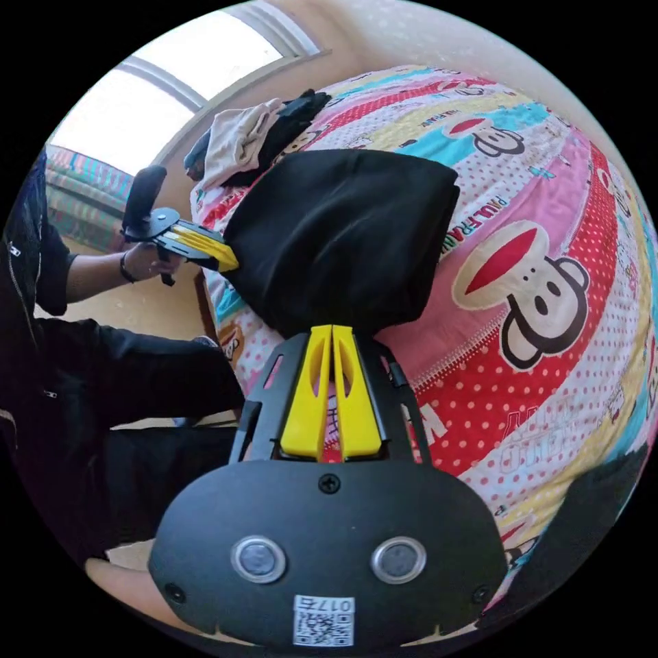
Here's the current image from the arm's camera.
Please report how much more distance separates the camera from the point at (x=206, y=216) than from the point at (x=286, y=448). -> 0.316 m farther.
Please report how much more distance separates the camera from the point at (x=225, y=434) than from the point at (x=475, y=331). -> 0.179 m farther.
Please report how much more distance separates the camera from the point at (x=257, y=321) than from the point at (x=480, y=318). -> 0.088 m farther.
Camera distance of the point at (x=243, y=318)? -> The depth is 0.248 m.
From the point at (x=257, y=321), how far is the point at (x=206, y=216)? -> The distance is about 0.387 m.
